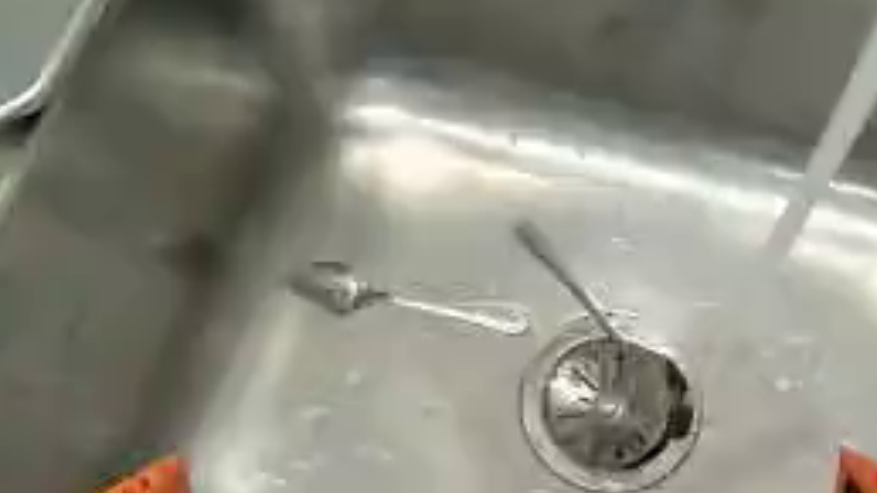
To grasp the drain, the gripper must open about 11 cm.
